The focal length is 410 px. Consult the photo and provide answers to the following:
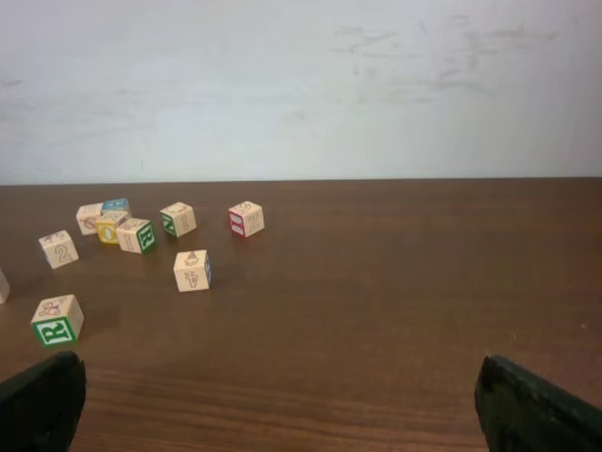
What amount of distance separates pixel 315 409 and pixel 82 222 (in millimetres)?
391

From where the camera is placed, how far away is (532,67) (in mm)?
531

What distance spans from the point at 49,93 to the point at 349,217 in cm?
50.6

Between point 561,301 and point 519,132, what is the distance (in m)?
0.294

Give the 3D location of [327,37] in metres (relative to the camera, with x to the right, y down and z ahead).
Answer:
(0.035, -0.249, 0.536)

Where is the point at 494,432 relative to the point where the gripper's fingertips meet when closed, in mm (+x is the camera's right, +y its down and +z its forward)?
(47, 10, -5)

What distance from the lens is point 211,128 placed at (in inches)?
24.28

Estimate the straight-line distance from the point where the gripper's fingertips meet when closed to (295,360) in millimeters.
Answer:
238

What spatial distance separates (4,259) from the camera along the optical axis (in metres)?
0.476

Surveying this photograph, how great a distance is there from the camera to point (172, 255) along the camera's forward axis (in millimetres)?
465

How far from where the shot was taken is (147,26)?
55.2 centimetres

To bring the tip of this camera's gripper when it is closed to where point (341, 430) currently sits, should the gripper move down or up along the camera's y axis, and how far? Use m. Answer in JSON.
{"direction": "down", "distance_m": 0.099}

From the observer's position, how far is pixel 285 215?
1.772ft

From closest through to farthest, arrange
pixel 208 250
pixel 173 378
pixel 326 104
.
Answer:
pixel 173 378, pixel 208 250, pixel 326 104

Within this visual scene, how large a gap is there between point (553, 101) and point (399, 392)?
0.464 m

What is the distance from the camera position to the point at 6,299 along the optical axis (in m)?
0.408

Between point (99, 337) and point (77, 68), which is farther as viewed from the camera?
point (77, 68)

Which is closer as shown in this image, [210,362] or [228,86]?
[210,362]

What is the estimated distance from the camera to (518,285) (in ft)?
1.278

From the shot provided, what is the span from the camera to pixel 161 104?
1.985 ft

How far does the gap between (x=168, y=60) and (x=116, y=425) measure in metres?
0.483

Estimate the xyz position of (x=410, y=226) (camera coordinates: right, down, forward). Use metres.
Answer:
(0.131, 0.001, 0.496)

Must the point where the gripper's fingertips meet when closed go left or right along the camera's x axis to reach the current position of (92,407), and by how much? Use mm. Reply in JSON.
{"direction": "left", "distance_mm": 148}

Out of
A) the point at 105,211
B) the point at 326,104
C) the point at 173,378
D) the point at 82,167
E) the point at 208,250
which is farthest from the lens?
the point at 82,167

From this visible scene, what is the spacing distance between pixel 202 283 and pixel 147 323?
6.5 centimetres

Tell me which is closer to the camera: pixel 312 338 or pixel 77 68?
pixel 312 338

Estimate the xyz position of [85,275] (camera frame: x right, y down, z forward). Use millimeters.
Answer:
(-239, 55, 438)
